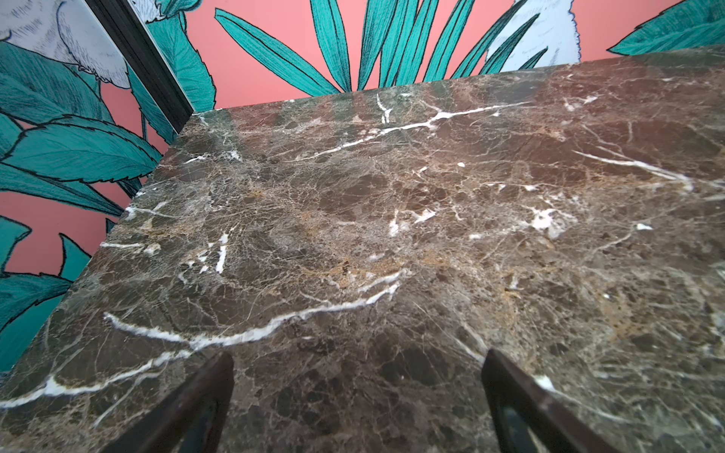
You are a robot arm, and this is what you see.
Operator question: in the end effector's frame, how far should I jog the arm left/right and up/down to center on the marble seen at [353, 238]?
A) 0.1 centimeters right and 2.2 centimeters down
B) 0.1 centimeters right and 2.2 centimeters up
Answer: A
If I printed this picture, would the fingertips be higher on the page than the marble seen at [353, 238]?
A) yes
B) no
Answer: B
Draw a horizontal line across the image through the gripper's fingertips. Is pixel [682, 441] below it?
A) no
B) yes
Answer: B
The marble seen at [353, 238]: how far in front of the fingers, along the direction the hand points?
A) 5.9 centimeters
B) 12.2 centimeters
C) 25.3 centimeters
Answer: B
